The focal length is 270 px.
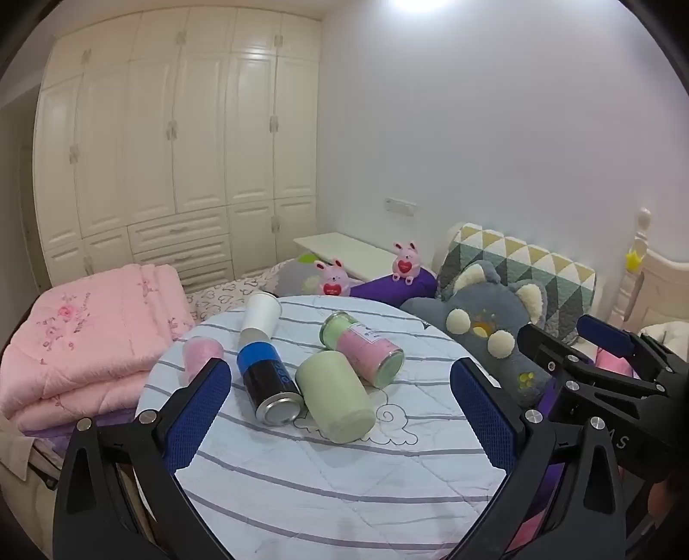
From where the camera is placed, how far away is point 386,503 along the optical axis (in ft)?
0.66

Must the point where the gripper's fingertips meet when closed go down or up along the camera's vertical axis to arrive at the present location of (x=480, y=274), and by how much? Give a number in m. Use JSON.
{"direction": "up", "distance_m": 0.067}

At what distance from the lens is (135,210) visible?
1.38m

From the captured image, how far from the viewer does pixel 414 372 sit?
0.39 meters

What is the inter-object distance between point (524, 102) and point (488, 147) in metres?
0.30

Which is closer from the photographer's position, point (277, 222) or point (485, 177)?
point (485, 177)

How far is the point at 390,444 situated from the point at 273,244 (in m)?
2.02

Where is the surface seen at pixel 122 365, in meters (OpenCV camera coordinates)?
(-0.646, 0.248, 0.573)

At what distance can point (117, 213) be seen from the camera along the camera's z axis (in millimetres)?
1301

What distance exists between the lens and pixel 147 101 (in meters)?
1.11

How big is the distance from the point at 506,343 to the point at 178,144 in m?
2.10

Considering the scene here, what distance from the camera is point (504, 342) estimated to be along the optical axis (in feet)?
2.31

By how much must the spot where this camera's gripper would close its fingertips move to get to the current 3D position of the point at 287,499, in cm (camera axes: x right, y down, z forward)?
(-5.3, 19.0, 7.4)

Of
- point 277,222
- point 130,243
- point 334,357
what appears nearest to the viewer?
point 334,357

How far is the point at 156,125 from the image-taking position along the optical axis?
4.054ft

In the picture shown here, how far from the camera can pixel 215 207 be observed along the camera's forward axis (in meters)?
1.74

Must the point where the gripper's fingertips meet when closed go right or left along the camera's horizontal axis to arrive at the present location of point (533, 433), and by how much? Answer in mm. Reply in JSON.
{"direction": "right", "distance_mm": 60}

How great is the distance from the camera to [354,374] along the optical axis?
310 mm

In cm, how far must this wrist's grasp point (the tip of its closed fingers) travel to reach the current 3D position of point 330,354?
20.5

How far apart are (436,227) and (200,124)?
1.69 metres

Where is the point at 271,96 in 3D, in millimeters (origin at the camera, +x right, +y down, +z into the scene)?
(-513, -1425, 1619)

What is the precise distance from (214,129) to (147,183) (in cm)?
60.5

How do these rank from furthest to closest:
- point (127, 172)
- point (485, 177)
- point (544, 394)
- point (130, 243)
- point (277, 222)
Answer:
1. point (277, 222)
2. point (130, 243)
3. point (127, 172)
4. point (485, 177)
5. point (544, 394)

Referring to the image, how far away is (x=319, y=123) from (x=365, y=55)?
72.9 cm

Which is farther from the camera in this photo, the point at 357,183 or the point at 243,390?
the point at 357,183

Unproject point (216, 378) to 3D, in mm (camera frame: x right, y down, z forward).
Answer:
(-49, 39, 95)

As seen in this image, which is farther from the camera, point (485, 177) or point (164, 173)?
point (164, 173)
